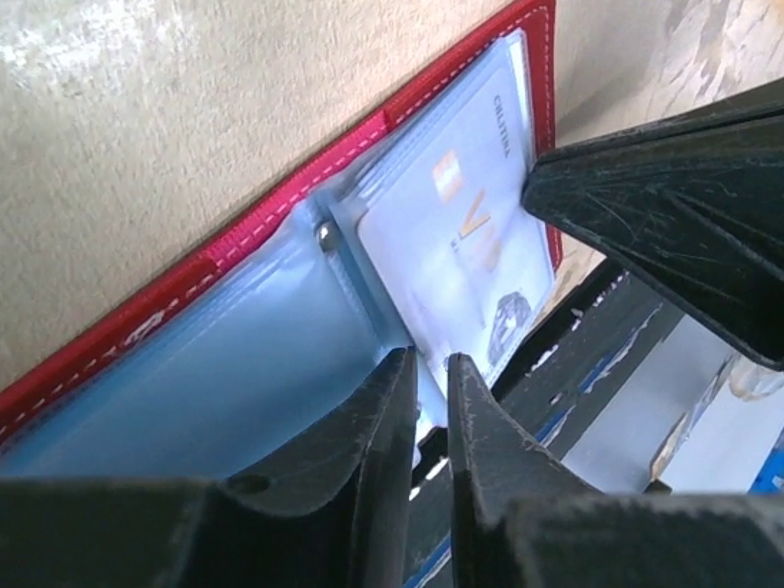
side offset the card holder at pixel 221,361	left 3.8 centimeters
